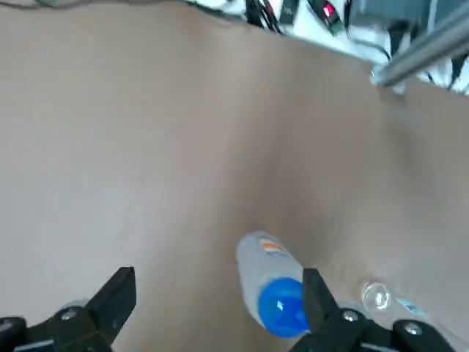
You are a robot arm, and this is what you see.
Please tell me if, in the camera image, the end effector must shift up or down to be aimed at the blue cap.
down
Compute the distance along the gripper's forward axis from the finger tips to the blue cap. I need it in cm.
around 14.7 cm
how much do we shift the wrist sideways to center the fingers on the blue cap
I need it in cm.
5.8 cm to the right
